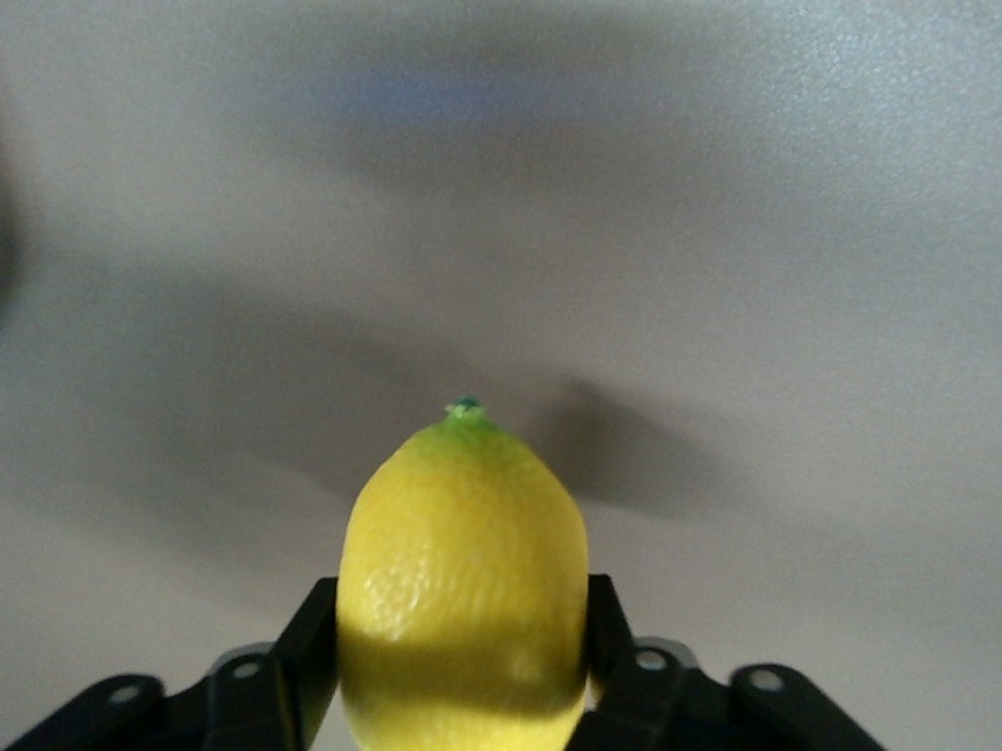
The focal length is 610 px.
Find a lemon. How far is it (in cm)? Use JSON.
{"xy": [464, 574], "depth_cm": 11.2}
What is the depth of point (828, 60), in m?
0.128
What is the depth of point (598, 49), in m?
0.136
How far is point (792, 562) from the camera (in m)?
0.187
